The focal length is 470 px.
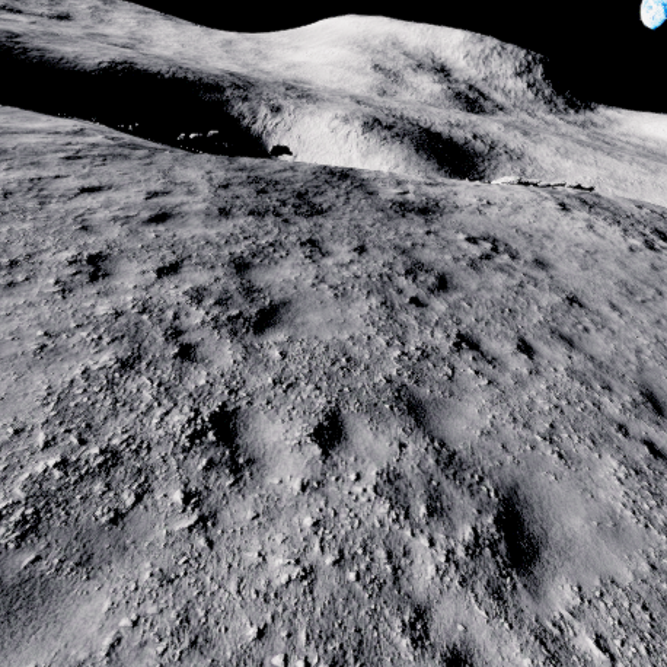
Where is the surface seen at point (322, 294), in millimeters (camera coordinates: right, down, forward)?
(-158, -665, 7693)

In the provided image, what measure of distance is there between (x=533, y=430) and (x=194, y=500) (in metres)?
3.88

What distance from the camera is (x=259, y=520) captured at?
3.88m

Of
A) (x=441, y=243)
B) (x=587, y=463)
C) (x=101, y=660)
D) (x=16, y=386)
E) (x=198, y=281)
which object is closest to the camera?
(x=101, y=660)

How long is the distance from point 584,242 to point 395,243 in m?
8.27

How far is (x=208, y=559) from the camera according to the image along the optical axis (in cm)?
355

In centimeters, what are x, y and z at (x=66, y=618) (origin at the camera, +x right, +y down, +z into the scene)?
(-157, 166, 307)

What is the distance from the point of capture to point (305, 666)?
10.1 ft

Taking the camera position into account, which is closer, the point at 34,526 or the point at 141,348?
the point at 34,526

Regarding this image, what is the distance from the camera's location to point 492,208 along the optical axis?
16.8 metres

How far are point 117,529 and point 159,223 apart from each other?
22.0 ft

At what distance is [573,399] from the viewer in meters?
6.34

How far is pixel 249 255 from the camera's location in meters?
8.54

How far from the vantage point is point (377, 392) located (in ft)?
18.5

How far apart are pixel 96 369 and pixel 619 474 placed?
5.80m

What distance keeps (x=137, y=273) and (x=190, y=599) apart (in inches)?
200

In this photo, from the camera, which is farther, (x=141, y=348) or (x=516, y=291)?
(x=516, y=291)

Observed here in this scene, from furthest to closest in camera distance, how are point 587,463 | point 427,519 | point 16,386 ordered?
point 587,463 → point 16,386 → point 427,519

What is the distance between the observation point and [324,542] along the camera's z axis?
381 centimetres

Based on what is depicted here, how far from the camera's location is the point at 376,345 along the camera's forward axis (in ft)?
21.6

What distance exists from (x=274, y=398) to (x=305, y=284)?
10.2 feet

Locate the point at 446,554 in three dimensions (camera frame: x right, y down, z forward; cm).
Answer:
(93, 177, 391)

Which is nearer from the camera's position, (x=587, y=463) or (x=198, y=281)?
(x=587, y=463)
